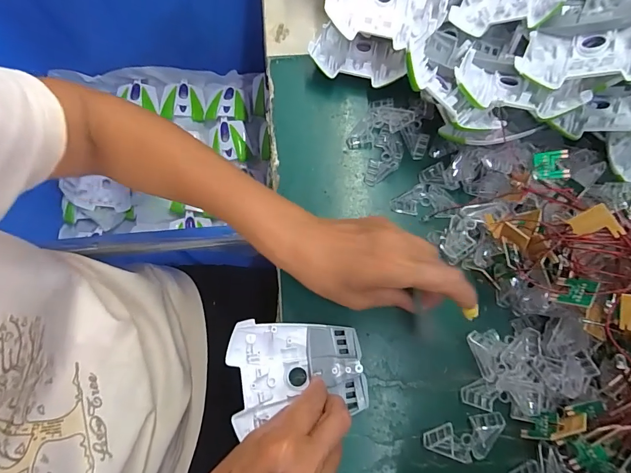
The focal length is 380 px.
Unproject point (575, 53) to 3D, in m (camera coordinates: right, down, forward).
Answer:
(0.215, -0.151, 0.315)

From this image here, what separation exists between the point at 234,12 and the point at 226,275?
491 mm

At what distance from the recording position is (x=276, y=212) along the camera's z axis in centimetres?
30.0

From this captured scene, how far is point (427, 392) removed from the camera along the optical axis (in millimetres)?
329

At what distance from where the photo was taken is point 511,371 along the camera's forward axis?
0.314 m

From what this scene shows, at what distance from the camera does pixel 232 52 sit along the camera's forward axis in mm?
777

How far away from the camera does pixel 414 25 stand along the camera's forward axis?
1.202ft

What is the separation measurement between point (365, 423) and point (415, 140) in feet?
0.883

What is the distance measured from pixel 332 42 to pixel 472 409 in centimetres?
38.2

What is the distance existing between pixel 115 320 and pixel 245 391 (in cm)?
15.4

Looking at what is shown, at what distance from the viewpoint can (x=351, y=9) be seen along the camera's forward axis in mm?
368

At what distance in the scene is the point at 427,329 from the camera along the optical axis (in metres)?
0.342

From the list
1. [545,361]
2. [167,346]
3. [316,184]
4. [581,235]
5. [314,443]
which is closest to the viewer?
[314,443]

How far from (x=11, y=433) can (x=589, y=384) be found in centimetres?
42.1

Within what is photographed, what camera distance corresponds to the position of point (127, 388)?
350mm

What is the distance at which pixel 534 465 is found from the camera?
1.011 ft

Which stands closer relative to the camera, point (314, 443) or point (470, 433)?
point (314, 443)

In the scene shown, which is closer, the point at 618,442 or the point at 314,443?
the point at 314,443

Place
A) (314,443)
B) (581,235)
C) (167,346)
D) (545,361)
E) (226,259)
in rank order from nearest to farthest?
(314,443) → (581,235) → (545,361) → (167,346) → (226,259)

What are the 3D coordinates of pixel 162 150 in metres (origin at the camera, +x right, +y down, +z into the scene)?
(-0.129, -0.073, 0.317)

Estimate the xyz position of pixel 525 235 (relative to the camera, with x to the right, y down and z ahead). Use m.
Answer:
(0.168, -0.001, 0.305)

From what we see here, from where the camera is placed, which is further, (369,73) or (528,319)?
(369,73)

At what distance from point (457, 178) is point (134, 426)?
377 mm
